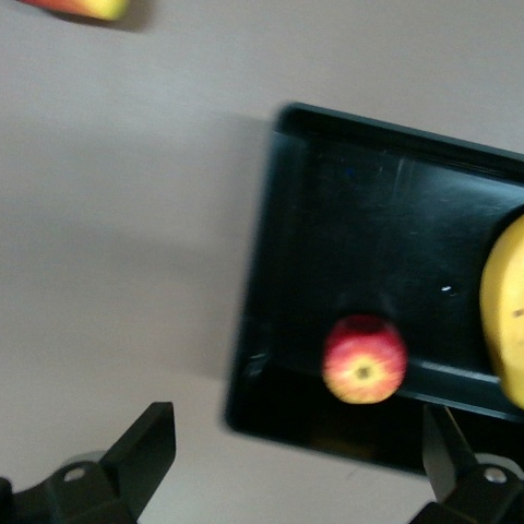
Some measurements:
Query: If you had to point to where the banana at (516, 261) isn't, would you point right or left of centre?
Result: Left.
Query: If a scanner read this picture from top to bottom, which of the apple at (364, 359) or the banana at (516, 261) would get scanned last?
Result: The apple.
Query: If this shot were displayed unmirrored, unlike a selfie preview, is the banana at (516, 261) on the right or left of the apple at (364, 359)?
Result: Right.
